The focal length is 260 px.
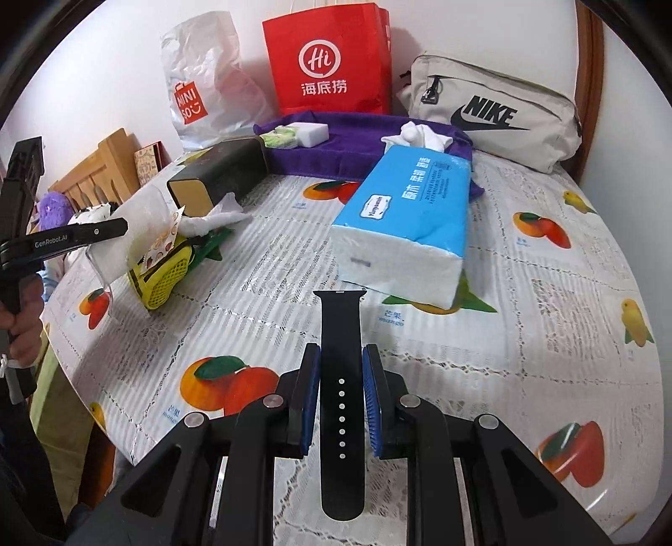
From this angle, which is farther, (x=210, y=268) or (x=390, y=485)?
(x=210, y=268)

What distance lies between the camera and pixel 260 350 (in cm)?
17.0

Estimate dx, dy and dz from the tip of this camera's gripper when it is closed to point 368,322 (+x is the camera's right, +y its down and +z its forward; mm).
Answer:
(18, -11, 47)

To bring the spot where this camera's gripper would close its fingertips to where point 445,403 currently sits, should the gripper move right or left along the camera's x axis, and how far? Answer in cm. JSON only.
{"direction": "right", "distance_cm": 6.1}

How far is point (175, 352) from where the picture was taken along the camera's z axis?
6.71 inches

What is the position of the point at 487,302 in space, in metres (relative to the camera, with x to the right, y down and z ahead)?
(0.114, 0.013, 0.178)

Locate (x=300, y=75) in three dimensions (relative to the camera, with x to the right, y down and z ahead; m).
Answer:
(-0.081, -0.417, 0.384)

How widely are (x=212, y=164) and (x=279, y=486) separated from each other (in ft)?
1.016

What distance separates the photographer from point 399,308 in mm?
182

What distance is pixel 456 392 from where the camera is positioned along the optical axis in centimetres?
13.8

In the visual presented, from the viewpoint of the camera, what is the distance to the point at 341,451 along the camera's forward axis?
9.6 centimetres

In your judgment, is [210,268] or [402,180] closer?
[402,180]

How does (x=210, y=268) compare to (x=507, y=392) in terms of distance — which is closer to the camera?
(x=507, y=392)

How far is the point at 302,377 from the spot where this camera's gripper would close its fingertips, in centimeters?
4.3

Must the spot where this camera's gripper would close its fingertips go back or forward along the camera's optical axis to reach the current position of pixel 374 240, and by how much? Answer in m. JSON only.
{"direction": "forward", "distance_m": 0.030}

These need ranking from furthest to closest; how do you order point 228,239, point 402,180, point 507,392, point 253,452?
1. point 228,239
2. point 402,180
3. point 507,392
4. point 253,452

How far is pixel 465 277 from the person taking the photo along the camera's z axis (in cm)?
19.5

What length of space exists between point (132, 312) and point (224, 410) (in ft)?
0.513

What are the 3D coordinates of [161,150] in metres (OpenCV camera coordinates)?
(-0.656, -0.495, 0.676)

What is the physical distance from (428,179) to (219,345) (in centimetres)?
20.5

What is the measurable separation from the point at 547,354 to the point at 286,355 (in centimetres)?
19.1

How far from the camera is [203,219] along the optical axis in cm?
22.4

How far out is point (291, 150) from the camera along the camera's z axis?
0.302 metres

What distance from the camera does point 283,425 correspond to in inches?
2.77

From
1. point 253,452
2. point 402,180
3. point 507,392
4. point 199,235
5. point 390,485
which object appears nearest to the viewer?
point 253,452

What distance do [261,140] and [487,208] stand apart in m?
0.299

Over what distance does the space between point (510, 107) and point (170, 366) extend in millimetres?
574
